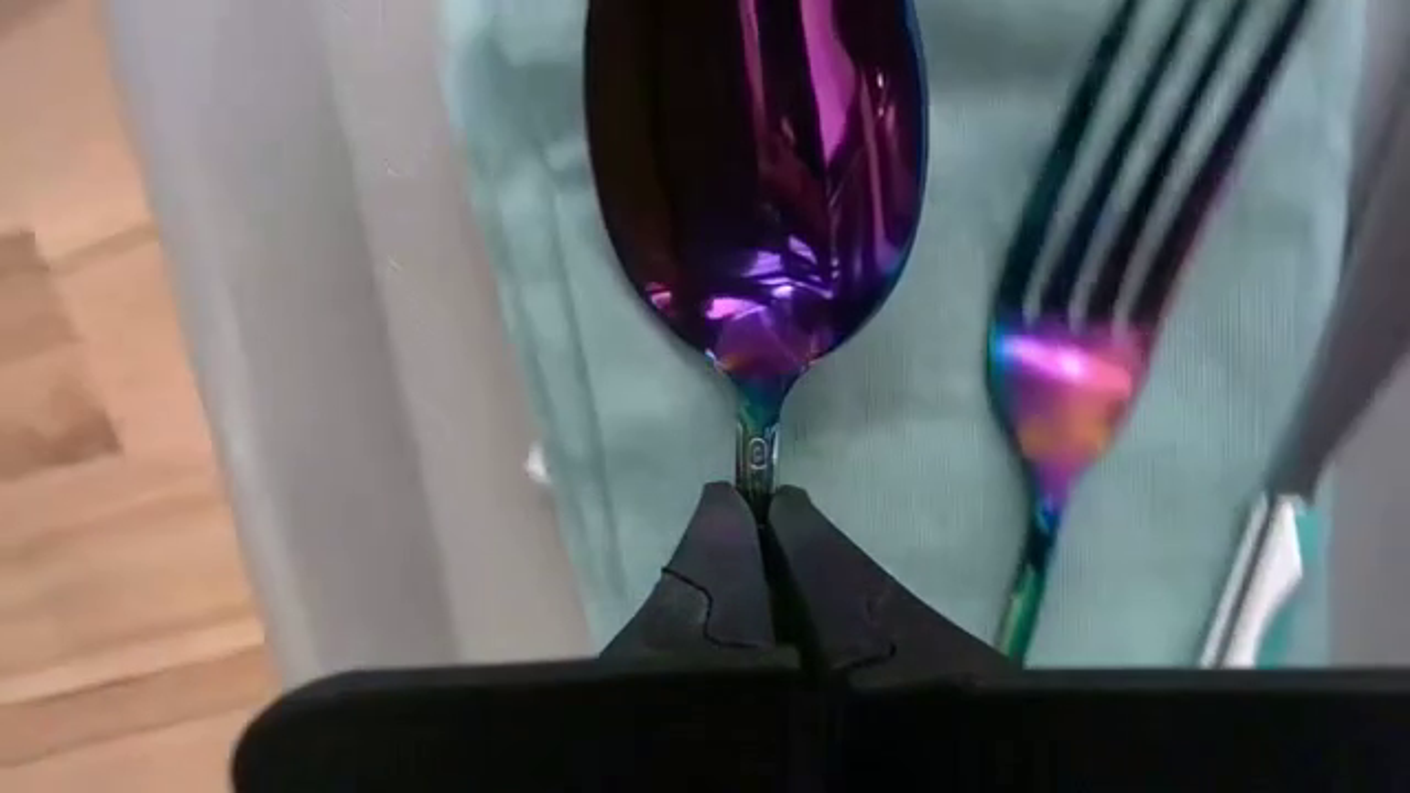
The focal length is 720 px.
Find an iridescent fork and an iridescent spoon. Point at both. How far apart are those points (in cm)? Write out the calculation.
Iridescent fork: pixel (1080, 307), depth ≈ 11.1 cm
Iridescent spoon: pixel (756, 95), depth ≈ 9.2 cm
Gap in the image plane ≈ 5.8 cm
Depth gap = 11.1 − 9.2 = 1.9 cm
Total distance = √(gap in the image plane² + depth gap²) = √(5.8² + 1.9²) = 6.1 cm
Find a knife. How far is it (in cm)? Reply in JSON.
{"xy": [1369, 329], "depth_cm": 11.1}
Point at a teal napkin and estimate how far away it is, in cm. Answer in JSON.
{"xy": [897, 459], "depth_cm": 11.8}
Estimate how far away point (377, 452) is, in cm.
12.3
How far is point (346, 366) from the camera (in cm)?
12.0
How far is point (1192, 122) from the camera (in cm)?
10.4
